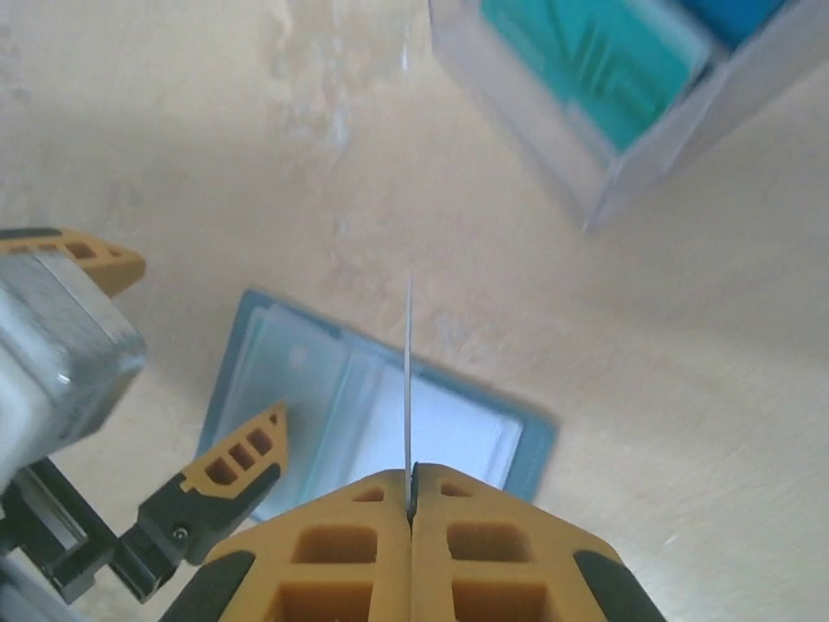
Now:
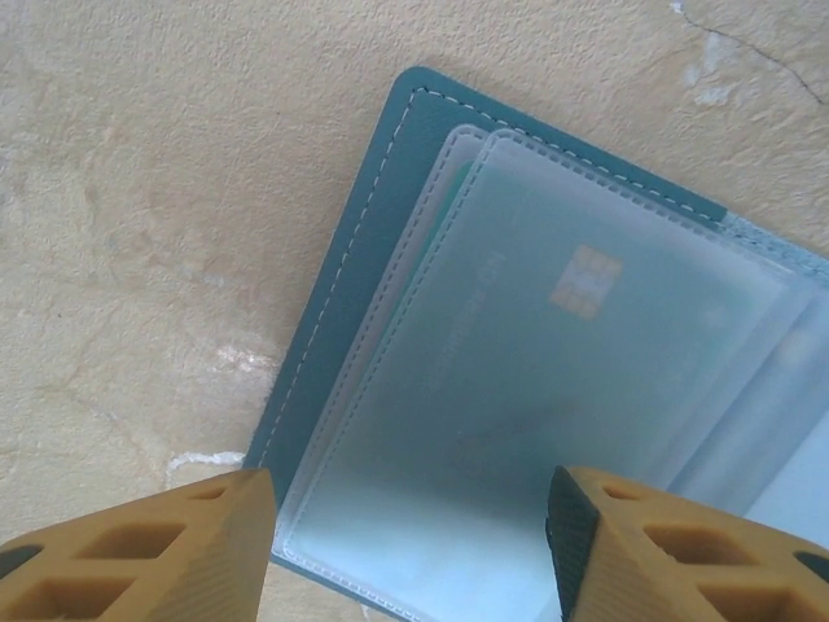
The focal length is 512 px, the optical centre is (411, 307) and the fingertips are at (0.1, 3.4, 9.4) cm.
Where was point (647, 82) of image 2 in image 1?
[326, 280]
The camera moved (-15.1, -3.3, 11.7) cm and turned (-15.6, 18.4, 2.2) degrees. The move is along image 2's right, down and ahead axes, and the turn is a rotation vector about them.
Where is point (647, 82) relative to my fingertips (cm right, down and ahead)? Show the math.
In image 1: (326, 280)
Lens distortion: small
With the camera's turn undone = (326, 280) rotated by (15.6, -18.4, -2.2) degrees = (125, 128)
Shift in x = 125 - 647 = -522 px
Pixels from centre = 125 - 411 = -286 px
Depth = (focal length * move right - pixels from centre * move ahead) / shift = (512 * (-15.1) - (-286) * 11.7) / (-522) = (-7731.2 - (-3346.2)) / (-522) = -4385 / (-522) = 8.4 cm
Right of the camera = (x - centre x) * depth / focal length = (647 - 411) * 8.4 / 512 = 3.9 cm
Down from the camera = (y - centre y) * depth / focal length = (82 - 307) * 8.4 / 512 = -3.7 cm
Offset = (right, down, depth) - fingertips = (3.9, -3.7, 8.4) - (0.1, 3.4, 9.4) = (3.8, -7.1, -1.0) cm
Between the fingers? no
